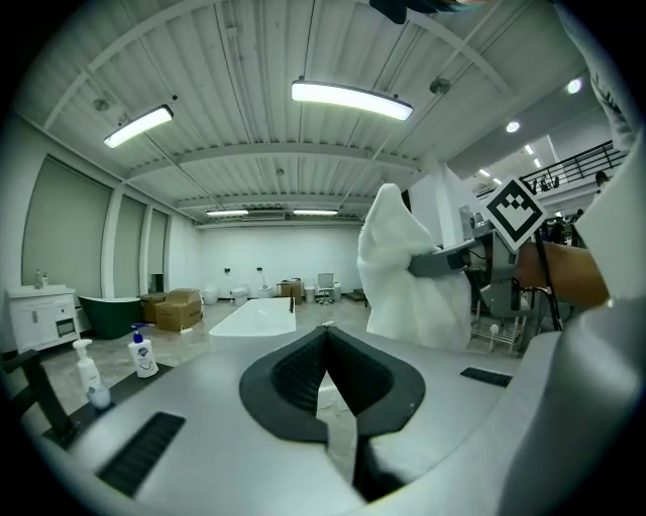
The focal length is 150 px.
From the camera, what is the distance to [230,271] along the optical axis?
4.591 metres

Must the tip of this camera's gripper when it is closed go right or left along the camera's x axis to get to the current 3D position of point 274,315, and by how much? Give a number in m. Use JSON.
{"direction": "left", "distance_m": 0.549}

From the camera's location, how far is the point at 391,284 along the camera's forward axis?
0.682ft

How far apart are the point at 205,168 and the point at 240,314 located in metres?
2.642

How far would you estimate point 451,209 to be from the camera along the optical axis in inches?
72.04

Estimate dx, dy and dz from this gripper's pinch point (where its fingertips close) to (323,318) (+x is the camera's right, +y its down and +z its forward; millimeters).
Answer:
(-2, 1296, 2890)

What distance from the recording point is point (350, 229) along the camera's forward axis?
5.389m

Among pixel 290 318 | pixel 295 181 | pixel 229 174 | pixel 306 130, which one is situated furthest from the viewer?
pixel 295 181

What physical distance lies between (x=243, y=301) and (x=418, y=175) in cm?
538.2

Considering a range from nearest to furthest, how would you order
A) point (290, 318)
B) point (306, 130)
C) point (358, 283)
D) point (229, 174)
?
point (290, 318)
point (306, 130)
point (229, 174)
point (358, 283)

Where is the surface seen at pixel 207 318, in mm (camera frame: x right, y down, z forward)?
(-2497, 1414, 2686)

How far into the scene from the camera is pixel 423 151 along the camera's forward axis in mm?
2020

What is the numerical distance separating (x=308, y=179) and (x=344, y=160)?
2.994 ft

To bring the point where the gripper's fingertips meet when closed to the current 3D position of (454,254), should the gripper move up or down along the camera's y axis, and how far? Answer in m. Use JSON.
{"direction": "up", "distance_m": 0.052}

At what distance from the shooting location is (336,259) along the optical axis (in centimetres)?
523.1

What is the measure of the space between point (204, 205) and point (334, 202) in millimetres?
3333

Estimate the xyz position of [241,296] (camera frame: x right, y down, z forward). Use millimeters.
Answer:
(-2437, 1295, 4169)

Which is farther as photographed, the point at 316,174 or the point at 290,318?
the point at 316,174

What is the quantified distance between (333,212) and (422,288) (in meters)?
4.027

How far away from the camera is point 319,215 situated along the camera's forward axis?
5.101 metres

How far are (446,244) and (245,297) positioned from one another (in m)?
5.097

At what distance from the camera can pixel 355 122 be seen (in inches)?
62.69

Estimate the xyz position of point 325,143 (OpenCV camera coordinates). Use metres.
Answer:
(0.035, -1.660, 2.004)

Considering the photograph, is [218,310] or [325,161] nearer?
[325,161]

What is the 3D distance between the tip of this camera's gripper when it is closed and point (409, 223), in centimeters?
16.8

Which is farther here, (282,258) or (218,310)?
(282,258)

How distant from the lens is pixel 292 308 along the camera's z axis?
67.42 inches
